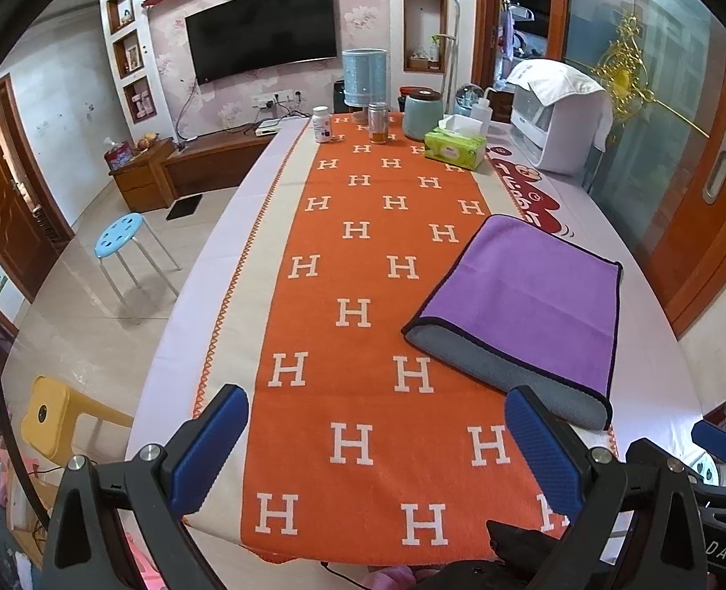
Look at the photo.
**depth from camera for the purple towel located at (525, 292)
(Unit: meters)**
Close to 0.409 meters.

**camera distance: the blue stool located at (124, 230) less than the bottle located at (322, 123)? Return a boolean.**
False

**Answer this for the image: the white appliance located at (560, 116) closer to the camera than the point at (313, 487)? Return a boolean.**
False

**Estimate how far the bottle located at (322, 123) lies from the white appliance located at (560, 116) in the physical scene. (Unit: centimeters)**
~61.3 centimeters

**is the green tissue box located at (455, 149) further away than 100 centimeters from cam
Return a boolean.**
False

